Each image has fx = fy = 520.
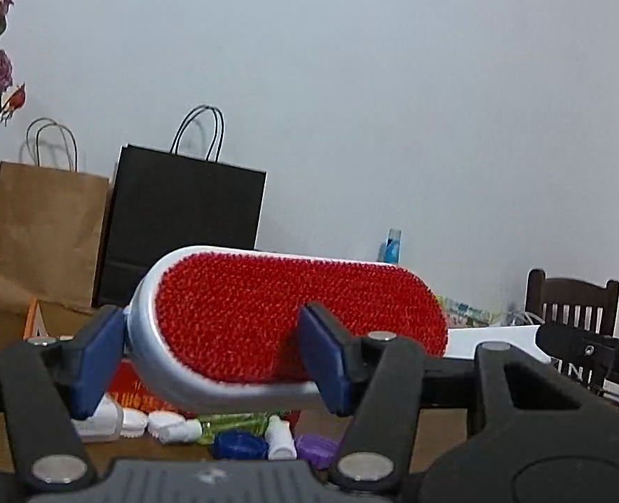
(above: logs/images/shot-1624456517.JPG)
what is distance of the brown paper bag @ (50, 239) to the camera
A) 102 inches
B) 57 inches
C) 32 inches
C) 32 inches
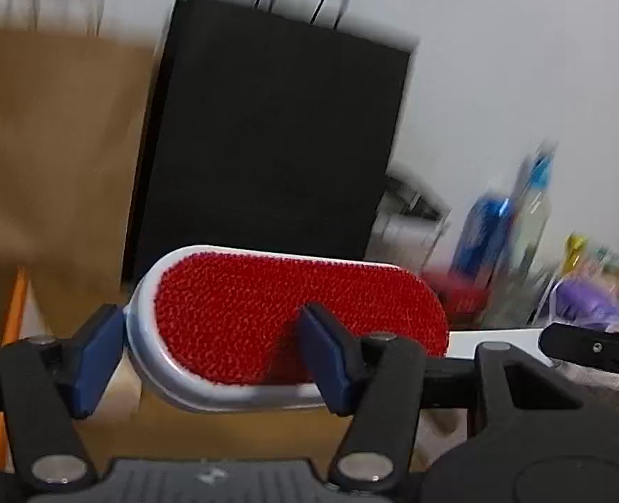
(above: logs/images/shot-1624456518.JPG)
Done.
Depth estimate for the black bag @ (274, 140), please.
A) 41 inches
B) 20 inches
B) 20 inches
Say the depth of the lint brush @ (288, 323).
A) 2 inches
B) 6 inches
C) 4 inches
B) 6 inches
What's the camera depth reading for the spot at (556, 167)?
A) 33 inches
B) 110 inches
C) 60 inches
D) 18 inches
A) 33 inches
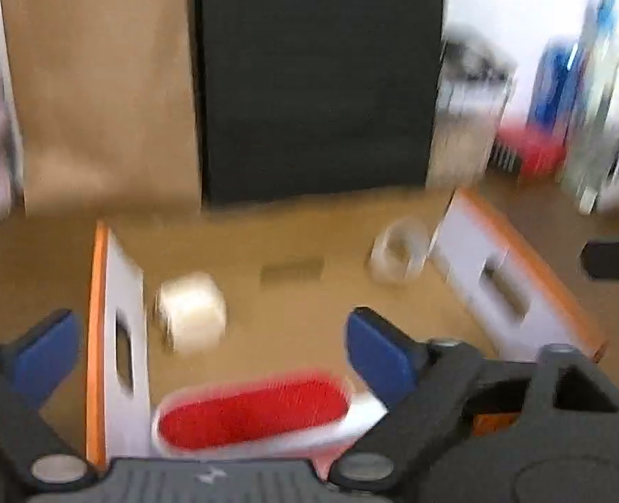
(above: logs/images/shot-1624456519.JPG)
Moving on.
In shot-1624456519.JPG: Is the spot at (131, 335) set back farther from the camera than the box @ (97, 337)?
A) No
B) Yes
B) Yes
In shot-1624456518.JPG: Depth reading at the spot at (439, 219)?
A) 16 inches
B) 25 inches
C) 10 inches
B) 25 inches
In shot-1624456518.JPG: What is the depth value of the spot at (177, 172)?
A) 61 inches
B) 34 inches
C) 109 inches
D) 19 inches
D) 19 inches
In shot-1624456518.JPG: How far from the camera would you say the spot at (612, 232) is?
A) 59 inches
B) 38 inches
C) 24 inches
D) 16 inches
B) 38 inches
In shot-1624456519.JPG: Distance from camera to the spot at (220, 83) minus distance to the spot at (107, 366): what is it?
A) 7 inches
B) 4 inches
A) 7 inches
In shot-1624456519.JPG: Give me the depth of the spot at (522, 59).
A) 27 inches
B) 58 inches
A) 27 inches
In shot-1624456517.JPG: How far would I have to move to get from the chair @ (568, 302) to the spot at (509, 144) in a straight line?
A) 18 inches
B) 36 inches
A) 18 inches
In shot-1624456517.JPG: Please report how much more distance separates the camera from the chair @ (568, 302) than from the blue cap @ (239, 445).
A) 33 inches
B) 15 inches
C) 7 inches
A) 33 inches
